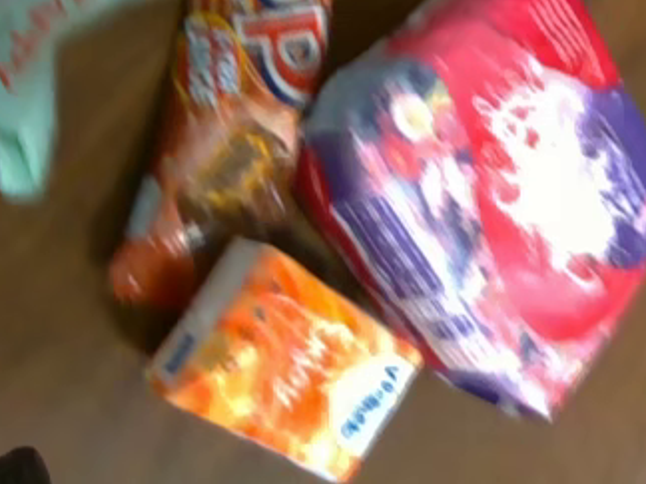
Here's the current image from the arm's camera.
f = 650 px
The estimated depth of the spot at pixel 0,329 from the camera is twenty centimetres.
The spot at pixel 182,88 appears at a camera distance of twenty-two centimetres.
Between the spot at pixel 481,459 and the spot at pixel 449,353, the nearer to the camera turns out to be the spot at pixel 449,353.
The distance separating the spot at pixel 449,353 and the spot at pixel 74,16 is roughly fifteen centimetres.
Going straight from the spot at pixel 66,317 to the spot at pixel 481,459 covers eighteen centimetres.
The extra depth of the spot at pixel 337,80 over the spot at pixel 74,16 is four centimetres.
